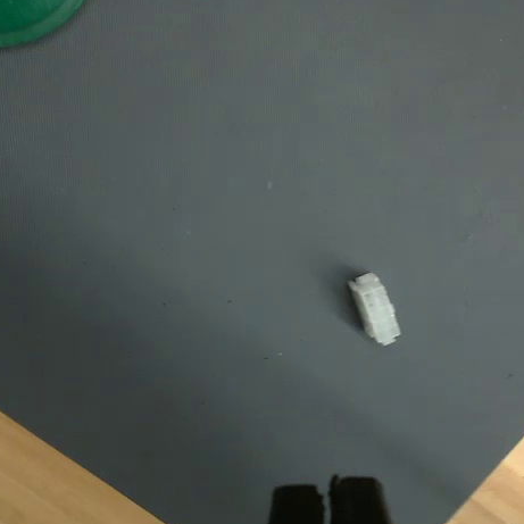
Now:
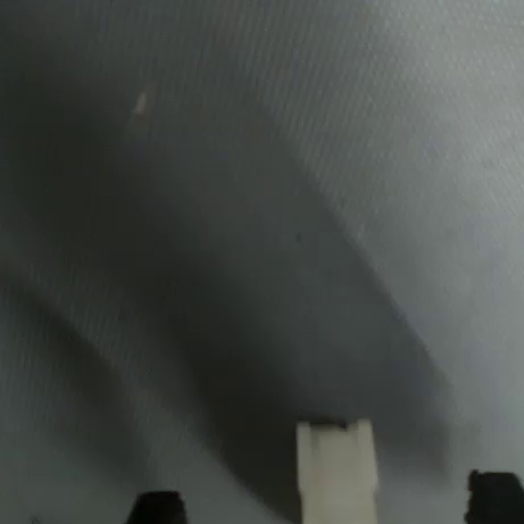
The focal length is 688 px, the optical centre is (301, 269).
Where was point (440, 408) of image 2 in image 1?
[387, 267]
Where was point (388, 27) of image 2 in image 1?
[322, 147]
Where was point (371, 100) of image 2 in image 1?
[325, 168]
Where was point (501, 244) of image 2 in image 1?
[381, 200]
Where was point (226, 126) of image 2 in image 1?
[286, 189]
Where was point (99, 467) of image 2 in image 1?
[275, 329]
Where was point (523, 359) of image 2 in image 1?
[407, 239]
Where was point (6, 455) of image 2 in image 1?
[242, 333]
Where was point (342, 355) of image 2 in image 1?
[346, 256]
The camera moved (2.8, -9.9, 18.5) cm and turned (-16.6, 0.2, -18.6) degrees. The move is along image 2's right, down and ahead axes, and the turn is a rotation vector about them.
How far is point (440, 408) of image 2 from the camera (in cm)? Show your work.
Same point in image 1: (387, 267)
Lens distortion: small
Without the rotation = (387, 267) rotated by (16.6, -0.2, 18.6) degrees = (417, 94)
Parallax in y = 94 − 408 = -314 px
Pixels from centre = 94 − 269 = -175 px
Depth = (focal length × move down − pixels from centre × move ahead) ÷ parallax = (688 × (-9.9) − (-175) × 18.5) ÷ (-314) = (-6811.2 − (-3237.5)) ÷ (-314) = -3573.7 ÷ (-314) = 11.4 cm
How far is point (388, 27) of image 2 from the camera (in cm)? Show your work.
Same point in image 1: (322, 147)
Lens distortion: small
Without the rotation = (322, 147) rotated by (16.6, -0.2, 18.6) degrees = (397, -58)
Parallax in y = -58 − 27 = -85 px
Pixels from centre = -58 − 269 = -327 px
Depth = (focal length × move down − pixels from centre × move ahead) ÷ parallax = (688 × (-9.9) − (-327) × 18.5) ÷ (-85) = (-6811.2 − (-6049.5)) ÷ (-85) = -761.7 ÷ (-85) = 9.0 cm
